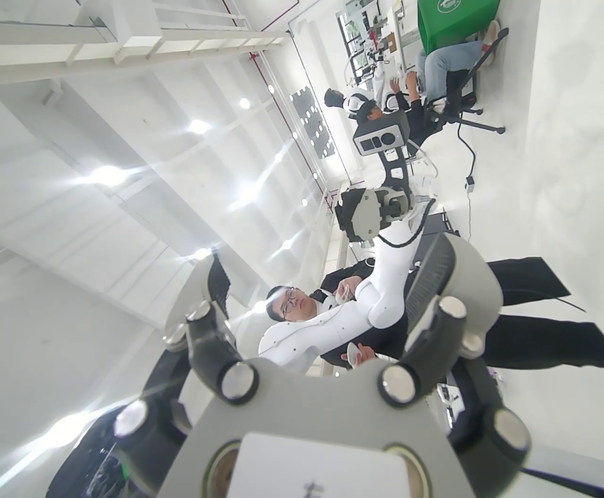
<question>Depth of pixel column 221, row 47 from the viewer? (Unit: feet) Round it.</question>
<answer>16ft</answer>
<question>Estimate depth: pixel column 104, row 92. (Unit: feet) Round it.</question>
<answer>11ft</answer>
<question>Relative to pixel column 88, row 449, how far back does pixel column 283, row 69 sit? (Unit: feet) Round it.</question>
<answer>18ft</answer>
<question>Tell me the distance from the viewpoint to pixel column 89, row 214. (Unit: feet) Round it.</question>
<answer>11ft</answer>
